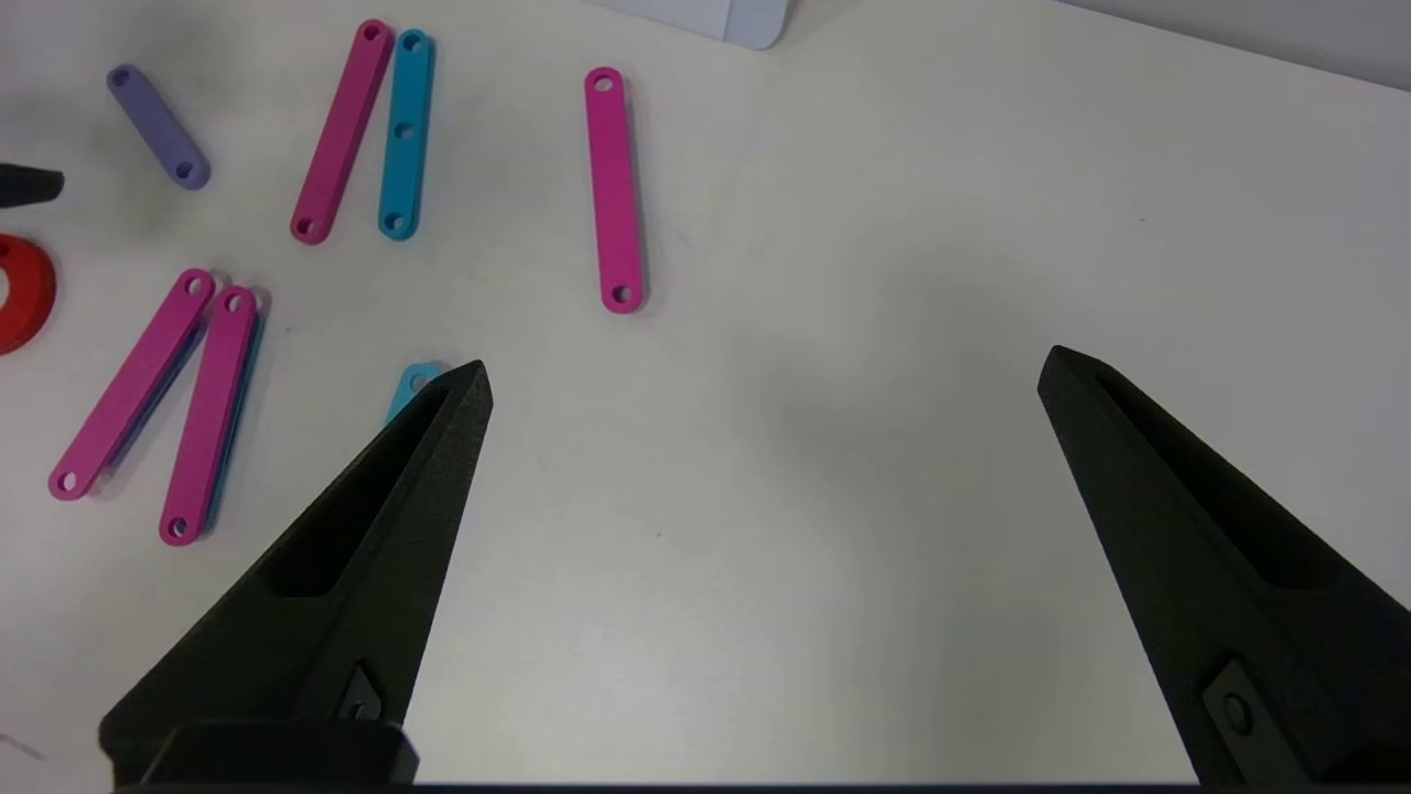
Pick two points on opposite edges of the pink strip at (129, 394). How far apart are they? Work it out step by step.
True size ≈ 12.9 cm
Opposite edges: (61, 499), (208, 274)
Size in pixels = sqrt((208 - 61)^2 + (499 - 274)^2) = 269 px
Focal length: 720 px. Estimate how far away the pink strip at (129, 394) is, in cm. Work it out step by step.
Distance = focal length * true size / size in pixels = 720 * 12.9 / 269 = 34.5 cm
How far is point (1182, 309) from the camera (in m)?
0.339
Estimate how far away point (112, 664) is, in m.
0.341
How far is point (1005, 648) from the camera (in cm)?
31.5
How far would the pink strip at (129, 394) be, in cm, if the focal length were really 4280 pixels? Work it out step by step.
Distance = focal length * true size / size in pixels = 4280 * 12.9 / 269 = 205.2 cm
